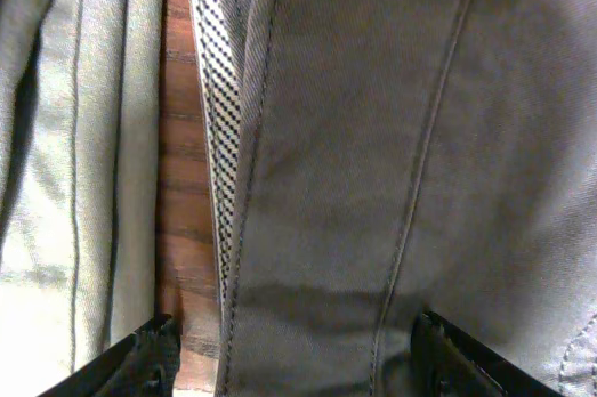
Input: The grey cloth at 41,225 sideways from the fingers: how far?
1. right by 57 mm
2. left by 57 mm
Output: 2
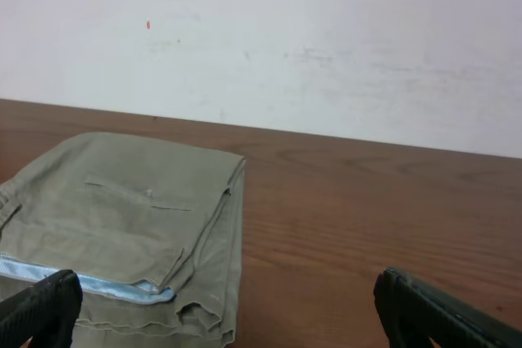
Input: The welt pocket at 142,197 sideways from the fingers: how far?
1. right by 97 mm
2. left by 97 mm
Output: 2
